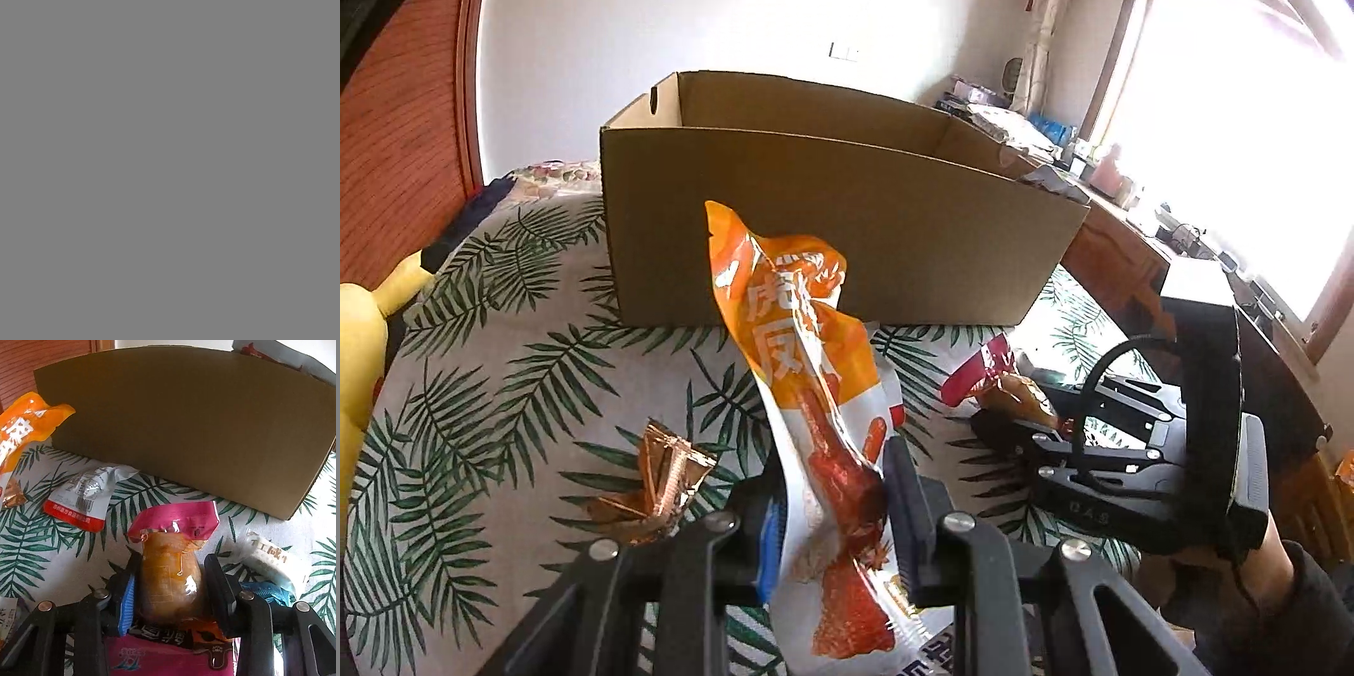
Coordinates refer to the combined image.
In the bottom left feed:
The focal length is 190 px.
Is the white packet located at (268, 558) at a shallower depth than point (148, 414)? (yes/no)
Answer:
yes
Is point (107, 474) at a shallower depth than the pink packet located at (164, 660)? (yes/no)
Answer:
no
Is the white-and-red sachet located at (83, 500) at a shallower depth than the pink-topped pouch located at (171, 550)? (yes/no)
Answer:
no
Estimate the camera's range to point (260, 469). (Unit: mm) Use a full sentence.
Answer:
Point (260, 469) sits 130 millimetres from the camera.
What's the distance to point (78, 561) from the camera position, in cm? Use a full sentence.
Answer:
The camera sees point (78, 561) at a depth of 12.6 centimetres.
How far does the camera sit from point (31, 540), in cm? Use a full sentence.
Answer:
The distance from the camera to point (31, 540) is 13.5 centimetres.
